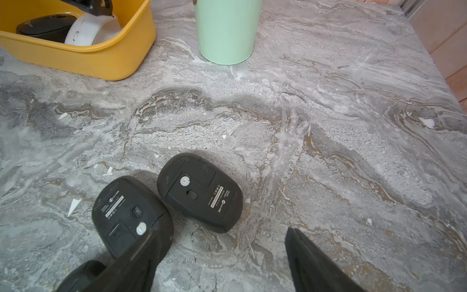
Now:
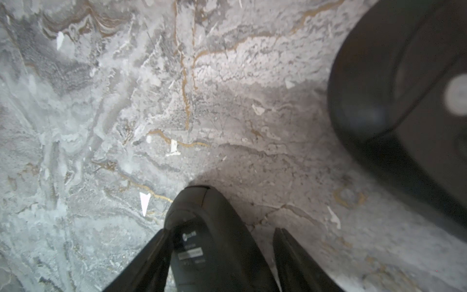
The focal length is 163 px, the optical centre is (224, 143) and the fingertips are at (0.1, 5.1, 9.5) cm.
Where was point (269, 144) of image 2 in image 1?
[158, 169]
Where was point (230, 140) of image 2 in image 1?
[141, 167]
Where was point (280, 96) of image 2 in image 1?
[165, 151]
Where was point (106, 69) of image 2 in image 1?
[85, 131]
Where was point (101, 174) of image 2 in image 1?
[47, 187]
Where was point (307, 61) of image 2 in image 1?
[176, 141]
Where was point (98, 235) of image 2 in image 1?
[8, 242]
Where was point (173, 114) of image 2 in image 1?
[115, 154]
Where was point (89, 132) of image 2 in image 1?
[53, 160]
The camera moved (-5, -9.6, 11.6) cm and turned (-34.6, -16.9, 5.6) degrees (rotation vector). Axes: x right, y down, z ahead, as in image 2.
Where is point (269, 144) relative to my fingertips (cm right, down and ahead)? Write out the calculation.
In image 1: (158, 169)
Lens distortion: small
Without the rotation = (158, 169) rotated by (34.6, 16.9, -5.6) degrees = (205, 71)
Disparity in y = 71 - 144 = -73 px
Pixels from centre = 71 - 143 = -72 px
Depth = (focal length * move down - pixels from centre * move ahead) / disparity = (163 * (-9.6) - (-72) * 11.6) / (-73) = (-1564.8 - (-835.2)) / (-73) = -729.6 / (-73) = 10.0 cm
Right of the camera = (x - centre x) * depth / focal length = (269 - 224) * 10.0 / 163 = 2.8 cm
Down from the camera = (y - centre y) * depth / focal length = (144 - 143) * 10.0 / 163 = 0.1 cm
From the fingertips = (right, down, depth) - fingertips = (2.8, 0.1, 10.0) - (0.1, 5.1, 9.5) = (2.7, -5.0, 0.5) cm
Would the fingertips close on that exact spot? no
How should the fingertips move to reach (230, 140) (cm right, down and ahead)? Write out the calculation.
In image 1: (141, 167)
Lens distortion: small
Without the rotation = (141, 167) rotated by (34.6, 16.9, -5.6) degrees = (189, 71)
Disparity in y = 71 - 140 = -69 px
Pixels from centre = 71 - 143 = -72 px
Depth = (focal length * move down - pixels from centre * move ahead) / disparity = (163 * (-9.6) - (-72) * 11.6) / (-69) = (-1564.8 - (-835.2)) / (-69) = -729.6 / (-69) = 10.6 cm
Right of the camera = (x - centre x) * depth / focal length = (230 - 224) * 10.6 / 163 = 0.4 cm
Down from the camera = (y - centre y) * depth / focal length = (140 - 143) * 10.6 / 163 = -0.2 cm
From the fingertips = (right, down, depth) - fingertips = (0.4, -0.2, 10.6) - (0.1, 5.1, 9.5) = (0.3, -5.3, 1.1) cm
Would the fingertips close on that exact spot? no
